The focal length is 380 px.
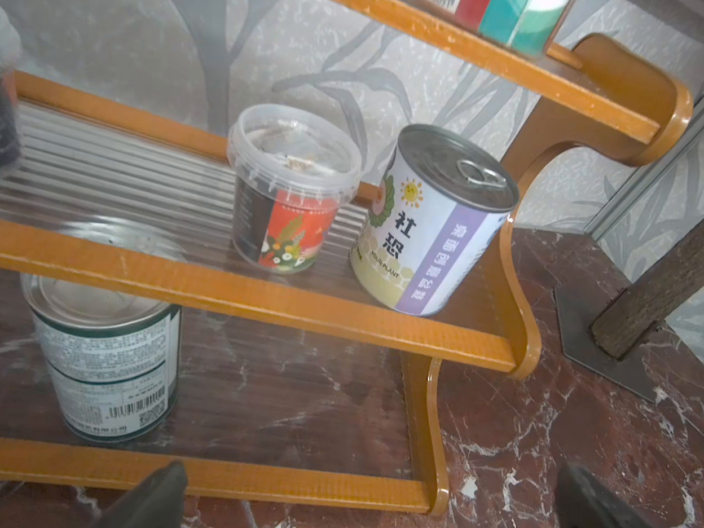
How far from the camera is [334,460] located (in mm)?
318

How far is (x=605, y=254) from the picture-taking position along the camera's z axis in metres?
0.767

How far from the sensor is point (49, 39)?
14.68 inches

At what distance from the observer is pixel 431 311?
0.237 m

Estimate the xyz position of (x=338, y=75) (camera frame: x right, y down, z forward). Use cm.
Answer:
(-1.5, -21.7, 47.2)

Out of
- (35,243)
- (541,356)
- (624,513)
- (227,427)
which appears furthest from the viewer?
(541,356)

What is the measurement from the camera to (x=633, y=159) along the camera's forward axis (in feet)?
0.588

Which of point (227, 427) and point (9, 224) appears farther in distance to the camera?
point (227, 427)

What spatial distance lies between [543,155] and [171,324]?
0.808 feet

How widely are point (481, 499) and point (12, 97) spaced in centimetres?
42.1

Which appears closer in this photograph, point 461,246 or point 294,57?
point 461,246

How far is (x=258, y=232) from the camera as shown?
0.671 ft

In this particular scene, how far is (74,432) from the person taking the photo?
259 mm

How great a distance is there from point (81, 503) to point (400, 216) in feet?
0.872

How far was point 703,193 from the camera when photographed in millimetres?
686

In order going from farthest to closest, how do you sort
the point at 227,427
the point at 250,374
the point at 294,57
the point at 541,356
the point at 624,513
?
the point at 541,356, the point at 294,57, the point at 250,374, the point at 227,427, the point at 624,513

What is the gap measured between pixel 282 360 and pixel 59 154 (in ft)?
0.736

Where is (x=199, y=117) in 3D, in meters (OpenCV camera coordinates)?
(-0.179, -0.162, 0.460)

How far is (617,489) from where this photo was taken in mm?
392

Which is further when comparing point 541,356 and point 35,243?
point 541,356

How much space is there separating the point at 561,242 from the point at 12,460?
0.810 m

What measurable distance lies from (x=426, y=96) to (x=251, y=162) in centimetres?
41.6

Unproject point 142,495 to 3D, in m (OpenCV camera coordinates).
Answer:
(-0.046, 0.048, 0.084)
